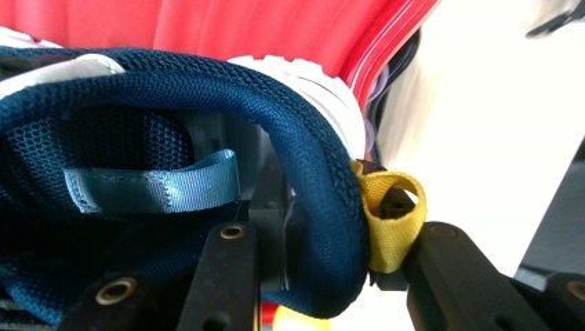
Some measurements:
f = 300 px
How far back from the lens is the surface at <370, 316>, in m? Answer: Around 0.502 m.
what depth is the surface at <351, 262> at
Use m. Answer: It's about 0.076 m away.
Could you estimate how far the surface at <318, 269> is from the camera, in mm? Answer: Depth: 79 mm.
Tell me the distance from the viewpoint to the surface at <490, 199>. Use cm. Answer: Looks like 43.1 cm.
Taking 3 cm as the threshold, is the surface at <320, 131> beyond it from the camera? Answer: yes
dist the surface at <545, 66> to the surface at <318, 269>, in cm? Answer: Just about 47.5 cm.
